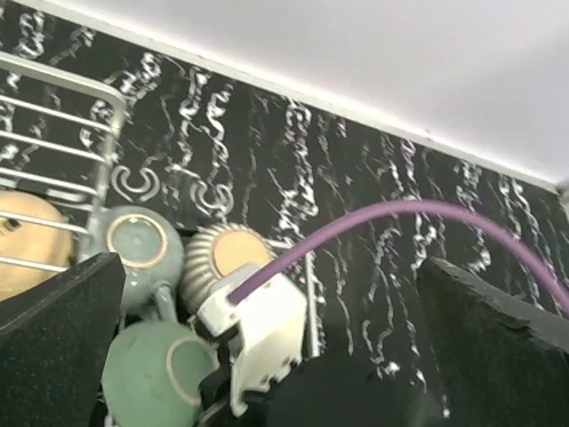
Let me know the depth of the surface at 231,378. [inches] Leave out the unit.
12.2

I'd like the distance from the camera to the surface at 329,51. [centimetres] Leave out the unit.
80.0

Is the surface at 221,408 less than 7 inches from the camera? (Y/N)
N.

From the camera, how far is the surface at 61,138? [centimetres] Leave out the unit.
62.3

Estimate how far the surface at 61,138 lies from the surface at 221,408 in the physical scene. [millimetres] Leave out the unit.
448

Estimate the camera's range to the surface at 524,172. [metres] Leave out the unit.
1.033

